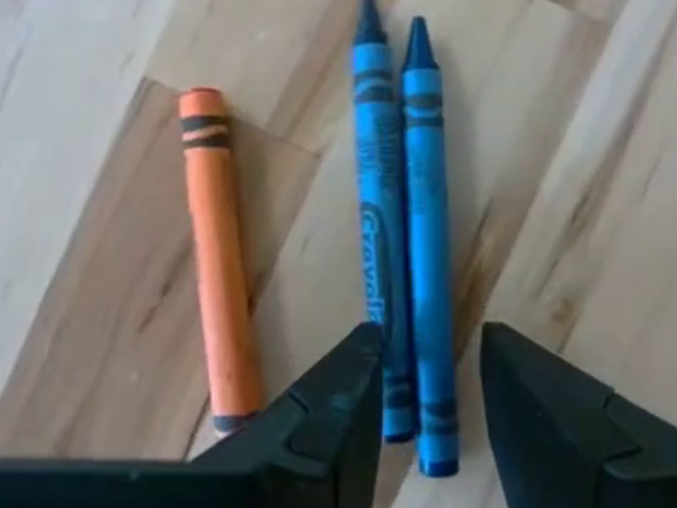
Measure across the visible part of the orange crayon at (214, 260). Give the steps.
Real size: about 1.0 cm
Edge pixels: (195, 262), (245, 257)
Apparent size = sqrt((245 - 195)^2 + (262 - 257)^2) = 50 px
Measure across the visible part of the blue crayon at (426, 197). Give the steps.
Real size: about 9.3 cm
Edge pixels: (419, 19), (439, 475)
Apparent size = sqrt((439 - 419)^2 + (475 - 19)^2) = 456 px
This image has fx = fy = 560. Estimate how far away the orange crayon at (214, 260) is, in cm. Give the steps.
Distance from the camera = focal length * real size / apparent size = 560 * 1.0 / 50 = 11.2 cm
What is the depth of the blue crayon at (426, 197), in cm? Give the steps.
Distance from the camera = focal length * real size / apparent size = 560 * 9.3 / 456 = 11.4 cm
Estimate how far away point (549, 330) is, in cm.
11.7
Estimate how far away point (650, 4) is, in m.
0.116
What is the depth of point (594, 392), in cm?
7.5
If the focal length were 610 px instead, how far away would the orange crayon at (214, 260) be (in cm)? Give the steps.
Distance from the camera = focal length * real size / apparent size = 610 * 1.0 / 50 = 12.2 cm
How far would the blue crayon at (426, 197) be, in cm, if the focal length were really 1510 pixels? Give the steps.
Distance from the camera = focal length * real size / apparent size = 1510 * 9.3 / 456 = 30.8 cm
